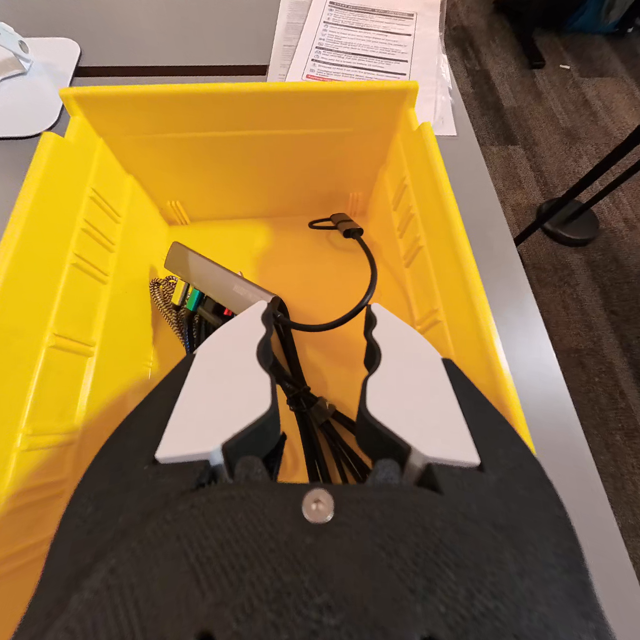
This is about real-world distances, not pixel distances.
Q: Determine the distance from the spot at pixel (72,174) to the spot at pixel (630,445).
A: approximately 143.9 cm
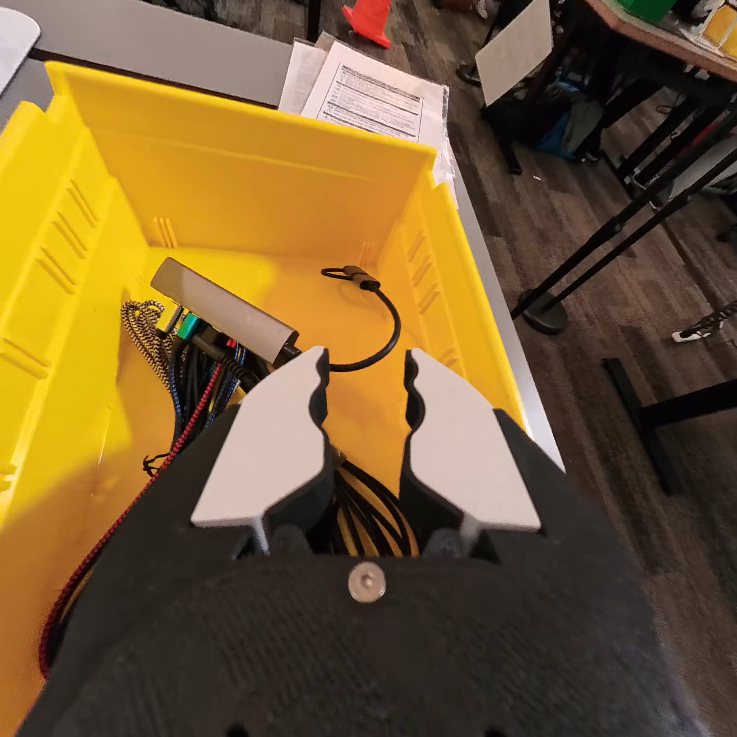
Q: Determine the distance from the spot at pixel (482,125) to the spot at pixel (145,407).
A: approximately 268.8 cm
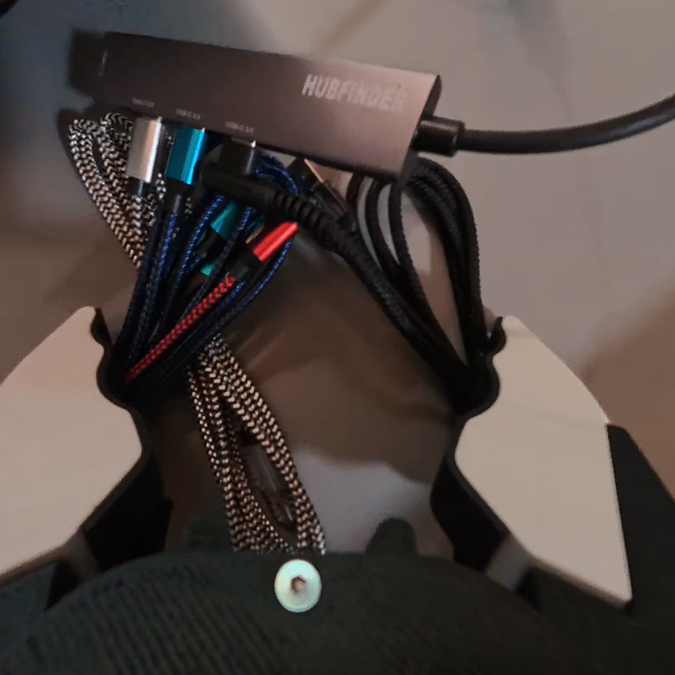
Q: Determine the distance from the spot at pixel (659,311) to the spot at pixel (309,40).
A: approximately 16.3 cm
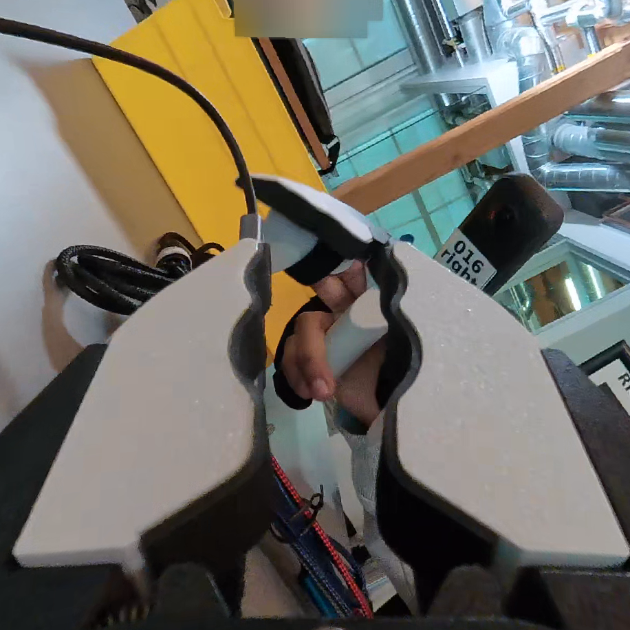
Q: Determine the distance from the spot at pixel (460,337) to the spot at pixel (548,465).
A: approximately 2.7 cm
